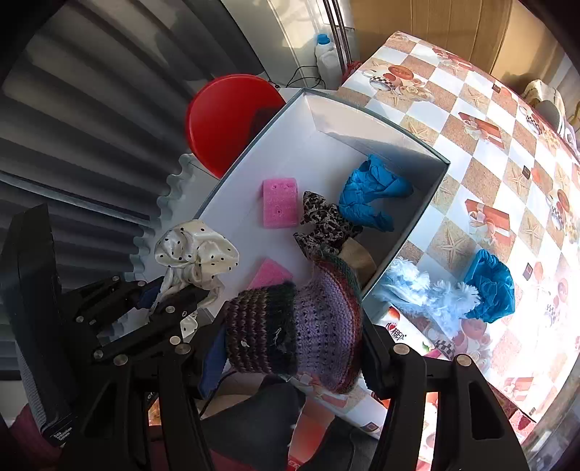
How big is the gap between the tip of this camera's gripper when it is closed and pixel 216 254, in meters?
0.07

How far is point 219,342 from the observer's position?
8.7 cm

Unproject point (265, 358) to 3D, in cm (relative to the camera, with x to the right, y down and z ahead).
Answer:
(-1.2, 5.0, 9.2)

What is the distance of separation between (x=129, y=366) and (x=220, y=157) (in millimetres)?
627

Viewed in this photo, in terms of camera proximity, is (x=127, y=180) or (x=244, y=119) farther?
(x=127, y=180)

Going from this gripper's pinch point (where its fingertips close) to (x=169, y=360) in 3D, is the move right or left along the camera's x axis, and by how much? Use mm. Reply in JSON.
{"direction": "left", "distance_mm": 46}

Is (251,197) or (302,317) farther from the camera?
(251,197)

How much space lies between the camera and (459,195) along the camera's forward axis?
9.99 inches

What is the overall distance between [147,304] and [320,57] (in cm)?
113.5

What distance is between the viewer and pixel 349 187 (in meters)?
0.25

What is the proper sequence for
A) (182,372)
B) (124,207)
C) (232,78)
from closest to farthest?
(182,372), (232,78), (124,207)

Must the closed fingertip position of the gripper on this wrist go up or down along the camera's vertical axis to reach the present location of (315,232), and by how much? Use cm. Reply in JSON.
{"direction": "up", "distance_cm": 5.5}

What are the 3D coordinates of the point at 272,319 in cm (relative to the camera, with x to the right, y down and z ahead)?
(-0.9, 3.2, 9.6)

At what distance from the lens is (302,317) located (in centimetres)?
9.6

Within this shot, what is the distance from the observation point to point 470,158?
25.0 cm

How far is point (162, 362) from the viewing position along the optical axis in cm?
6.4

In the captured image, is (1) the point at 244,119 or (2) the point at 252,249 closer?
(2) the point at 252,249

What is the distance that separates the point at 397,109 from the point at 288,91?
68.2 centimetres

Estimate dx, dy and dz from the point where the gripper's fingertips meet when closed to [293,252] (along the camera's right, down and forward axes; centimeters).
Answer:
(0.0, -3.0, 18.3)

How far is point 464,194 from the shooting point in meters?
0.25

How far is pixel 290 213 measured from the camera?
30.1cm

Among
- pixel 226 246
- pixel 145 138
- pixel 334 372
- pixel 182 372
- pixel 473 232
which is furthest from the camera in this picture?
pixel 145 138

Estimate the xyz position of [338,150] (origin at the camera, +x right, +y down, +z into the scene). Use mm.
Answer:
(69, -146, 311)

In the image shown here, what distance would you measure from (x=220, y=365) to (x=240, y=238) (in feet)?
0.88

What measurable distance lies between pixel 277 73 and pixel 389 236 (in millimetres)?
1156

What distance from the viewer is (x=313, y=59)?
2.683 ft

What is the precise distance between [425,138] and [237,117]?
50.0 cm
